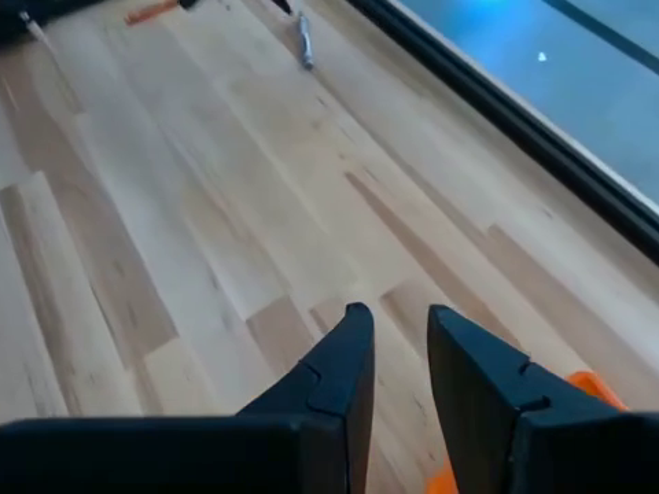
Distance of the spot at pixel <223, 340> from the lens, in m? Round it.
approximately 0.33 m
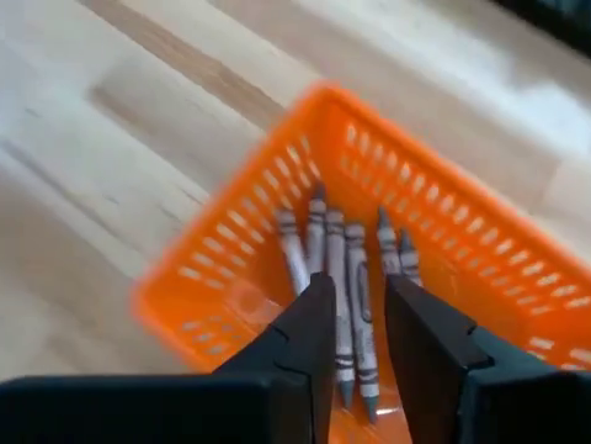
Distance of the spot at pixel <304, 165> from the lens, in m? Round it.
approximately 0.18 m
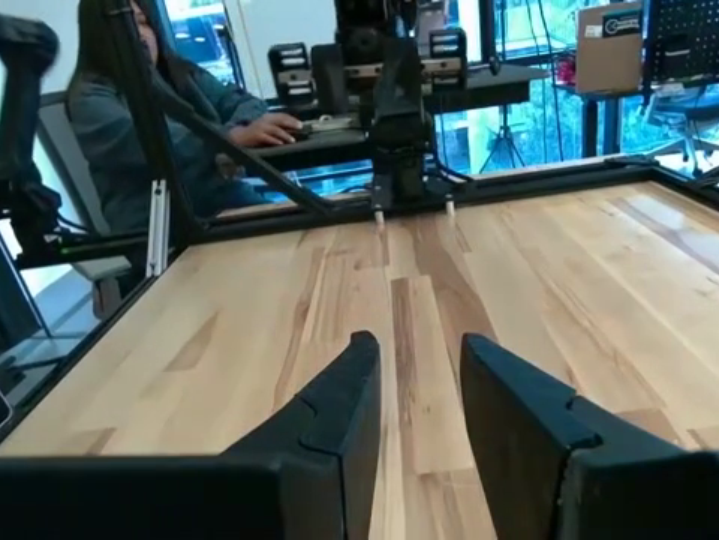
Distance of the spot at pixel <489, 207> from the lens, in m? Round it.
approximately 0.71 m
